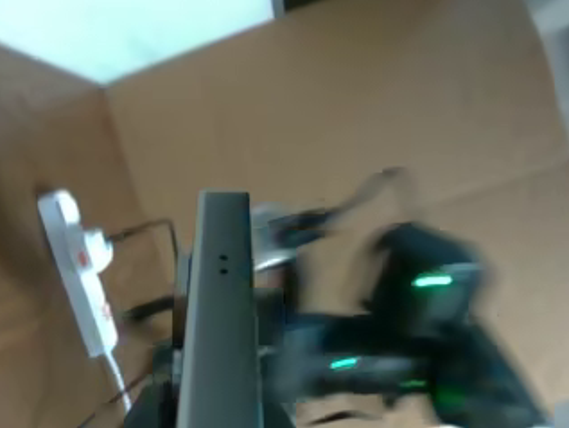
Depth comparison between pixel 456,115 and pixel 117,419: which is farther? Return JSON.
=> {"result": "pixel 456,115"}
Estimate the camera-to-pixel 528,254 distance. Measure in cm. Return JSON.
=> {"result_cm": 108.5}
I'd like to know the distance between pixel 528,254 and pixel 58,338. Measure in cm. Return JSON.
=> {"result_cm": 82.0}
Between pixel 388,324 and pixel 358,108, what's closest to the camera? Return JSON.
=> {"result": "pixel 388,324"}
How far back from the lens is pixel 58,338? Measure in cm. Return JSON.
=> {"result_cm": 63.6}
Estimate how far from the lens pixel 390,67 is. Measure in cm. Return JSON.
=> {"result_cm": 106.5}
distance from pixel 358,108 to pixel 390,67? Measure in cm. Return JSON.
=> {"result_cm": 9.1}
